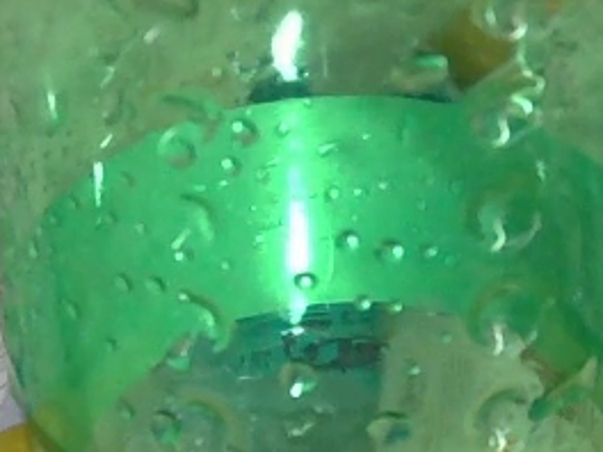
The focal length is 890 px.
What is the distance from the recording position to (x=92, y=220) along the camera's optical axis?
0.206ft

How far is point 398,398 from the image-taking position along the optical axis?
60 millimetres

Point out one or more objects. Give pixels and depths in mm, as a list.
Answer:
- green translucent plastic bottle [348, 163]: 59 mm

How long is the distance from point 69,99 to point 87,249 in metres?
0.01

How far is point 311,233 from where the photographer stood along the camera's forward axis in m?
0.06

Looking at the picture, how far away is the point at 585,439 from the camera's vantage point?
0.06 metres

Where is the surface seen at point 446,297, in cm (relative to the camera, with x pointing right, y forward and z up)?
(1.0, 6.0, -0.5)

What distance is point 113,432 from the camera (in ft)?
0.21

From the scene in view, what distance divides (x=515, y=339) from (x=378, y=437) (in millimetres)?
12

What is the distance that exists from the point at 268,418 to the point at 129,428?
0.033 ft

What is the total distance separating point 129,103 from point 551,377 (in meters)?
0.04

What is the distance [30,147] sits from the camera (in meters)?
0.07

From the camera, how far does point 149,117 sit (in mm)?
61

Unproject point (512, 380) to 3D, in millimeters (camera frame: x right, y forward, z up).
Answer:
(14, 61, -10)

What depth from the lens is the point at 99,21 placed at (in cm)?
6.0
